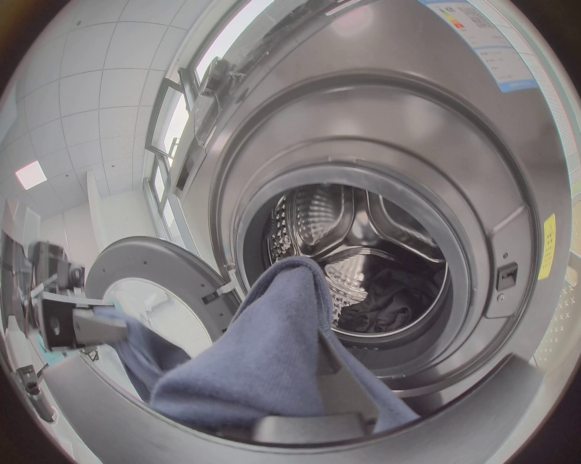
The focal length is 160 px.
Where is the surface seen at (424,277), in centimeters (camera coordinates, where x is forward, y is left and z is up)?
(24.9, -26.9, -9.4)

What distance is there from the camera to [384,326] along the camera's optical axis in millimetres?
241

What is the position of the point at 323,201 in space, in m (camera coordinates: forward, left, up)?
(0.450, -0.096, 0.086)

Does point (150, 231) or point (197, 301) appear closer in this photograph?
point (197, 301)

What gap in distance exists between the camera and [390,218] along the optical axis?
346 millimetres

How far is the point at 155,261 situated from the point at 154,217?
3.850 m

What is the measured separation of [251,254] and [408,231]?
365 mm

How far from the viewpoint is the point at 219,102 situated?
0.163m

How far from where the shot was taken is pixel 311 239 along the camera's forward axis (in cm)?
52.6

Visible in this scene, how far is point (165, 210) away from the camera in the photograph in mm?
2678

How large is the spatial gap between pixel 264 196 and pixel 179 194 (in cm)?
29.4

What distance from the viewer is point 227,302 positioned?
276 mm

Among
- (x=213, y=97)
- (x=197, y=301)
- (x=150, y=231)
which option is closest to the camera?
(x=213, y=97)

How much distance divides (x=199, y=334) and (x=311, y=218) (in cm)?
43.1

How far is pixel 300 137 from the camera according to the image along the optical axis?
0.138 meters

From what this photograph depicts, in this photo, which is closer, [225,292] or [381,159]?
[381,159]

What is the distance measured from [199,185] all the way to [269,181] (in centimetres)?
17.6

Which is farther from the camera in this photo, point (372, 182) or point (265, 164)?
point (265, 164)

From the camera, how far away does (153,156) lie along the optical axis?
2446mm

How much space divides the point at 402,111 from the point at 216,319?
38.9 centimetres

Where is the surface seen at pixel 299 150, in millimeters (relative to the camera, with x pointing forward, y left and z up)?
(144, -8, 79)

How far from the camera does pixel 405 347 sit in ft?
0.536

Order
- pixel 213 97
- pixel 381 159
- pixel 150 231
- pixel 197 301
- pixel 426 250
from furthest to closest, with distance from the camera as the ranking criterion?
1. pixel 150 231
2. pixel 426 250
3. pixel 197 301
4. pixel 213 97
5. pixel 381 159
